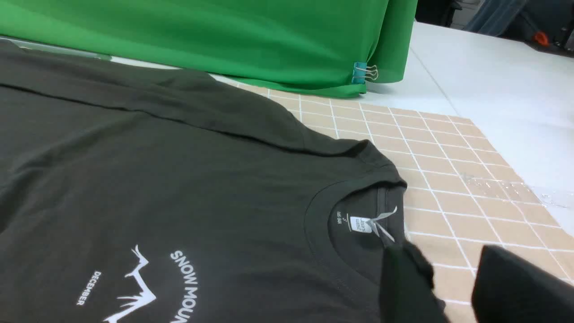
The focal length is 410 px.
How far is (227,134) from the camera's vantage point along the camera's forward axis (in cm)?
44.2

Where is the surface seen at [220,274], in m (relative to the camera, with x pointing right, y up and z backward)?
(-0.051, -0.073, -0.280)

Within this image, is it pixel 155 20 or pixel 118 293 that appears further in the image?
pixel 155 20

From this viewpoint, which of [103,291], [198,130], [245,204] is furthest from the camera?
[198,130]

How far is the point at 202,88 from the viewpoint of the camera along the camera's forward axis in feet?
1.659

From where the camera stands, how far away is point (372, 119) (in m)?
0.509

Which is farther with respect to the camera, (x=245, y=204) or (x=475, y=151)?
(x=475, y=151)

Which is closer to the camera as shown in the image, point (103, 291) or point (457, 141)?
point (103, 291)

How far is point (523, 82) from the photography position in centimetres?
66.1

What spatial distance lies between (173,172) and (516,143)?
0.393 meters

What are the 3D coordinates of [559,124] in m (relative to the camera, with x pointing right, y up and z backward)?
(0.348, 0.058, -0.537)

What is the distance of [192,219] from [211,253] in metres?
0.041

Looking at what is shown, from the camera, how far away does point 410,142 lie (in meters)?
0.468

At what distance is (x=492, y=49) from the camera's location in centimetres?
80.0

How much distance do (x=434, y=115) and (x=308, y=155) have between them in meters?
0.207

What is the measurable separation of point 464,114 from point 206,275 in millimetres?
414

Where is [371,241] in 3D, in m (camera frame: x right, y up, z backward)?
(0.061, -0.058, -0.324)

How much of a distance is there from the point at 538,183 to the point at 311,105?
271 millimetres

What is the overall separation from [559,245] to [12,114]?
522 mm

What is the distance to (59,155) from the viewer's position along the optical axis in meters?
0.362

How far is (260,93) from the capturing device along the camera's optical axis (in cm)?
54.5

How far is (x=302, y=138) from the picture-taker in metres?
0.446

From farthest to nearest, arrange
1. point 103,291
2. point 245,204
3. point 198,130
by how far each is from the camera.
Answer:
point 198,130
point 245,204
point 103,291
